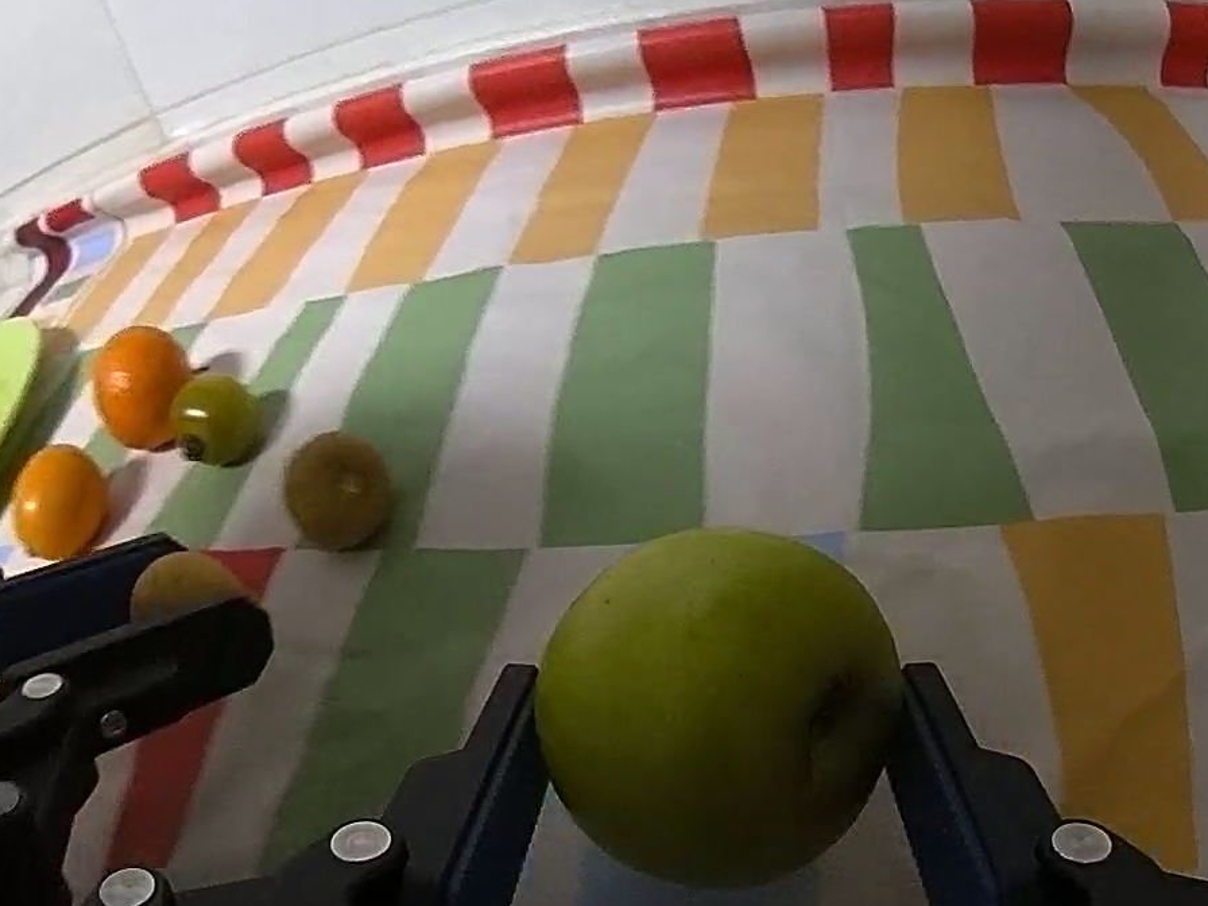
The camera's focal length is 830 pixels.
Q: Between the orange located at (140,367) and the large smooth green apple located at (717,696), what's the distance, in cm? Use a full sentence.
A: The real-world distance between the orange located at (140,367) and the large smooth green apple located at (717,696) is approximately 23.1cm.
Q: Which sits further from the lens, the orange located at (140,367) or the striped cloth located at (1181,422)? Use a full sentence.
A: Of the striped cloth located at (1181,422) and the orange located at (140,367), the camera is farther from the orange.
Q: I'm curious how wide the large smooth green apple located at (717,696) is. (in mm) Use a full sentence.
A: The estimated width of the large smooth green apple located at (717,696) is 45mm.
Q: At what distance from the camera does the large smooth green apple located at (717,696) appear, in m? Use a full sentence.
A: The estimated depth of the large smooth green apple located at (717,696) from the camera is 0.088m.
